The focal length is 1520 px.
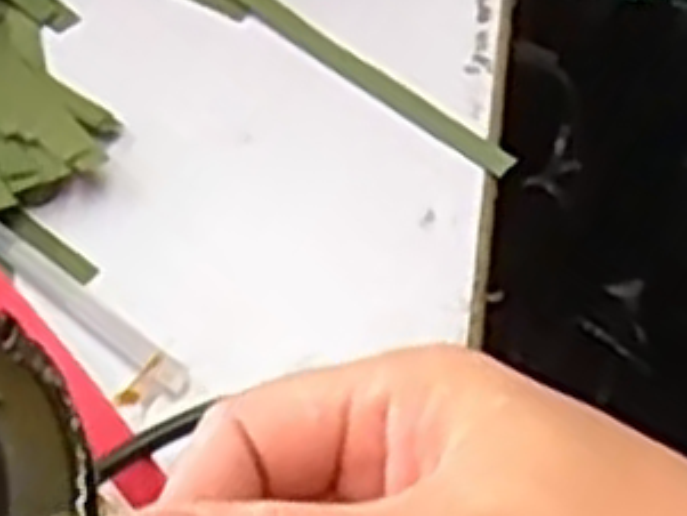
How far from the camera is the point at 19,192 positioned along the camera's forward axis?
425 mm

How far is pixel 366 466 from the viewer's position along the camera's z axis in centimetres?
28.4

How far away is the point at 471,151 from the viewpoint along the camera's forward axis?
0.46m

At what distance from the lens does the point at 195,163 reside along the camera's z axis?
0.45m

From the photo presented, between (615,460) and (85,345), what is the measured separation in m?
0.18

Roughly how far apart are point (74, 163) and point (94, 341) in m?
0.06

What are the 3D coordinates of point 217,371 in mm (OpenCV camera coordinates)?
(-33, 30, 405)

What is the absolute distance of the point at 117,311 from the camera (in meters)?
0.41

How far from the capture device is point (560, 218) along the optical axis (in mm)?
1078

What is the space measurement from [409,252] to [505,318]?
2.186ft

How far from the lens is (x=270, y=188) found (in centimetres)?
44.6

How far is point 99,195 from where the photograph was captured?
1.432 ft

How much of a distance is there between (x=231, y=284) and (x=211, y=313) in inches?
0.52

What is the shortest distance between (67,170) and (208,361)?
0.07m

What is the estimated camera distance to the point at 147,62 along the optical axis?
475 mm

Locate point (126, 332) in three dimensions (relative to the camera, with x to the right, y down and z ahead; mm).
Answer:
(-58, 20, 408)

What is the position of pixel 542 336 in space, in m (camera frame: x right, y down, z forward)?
(0.142, 0.056, 1.087)
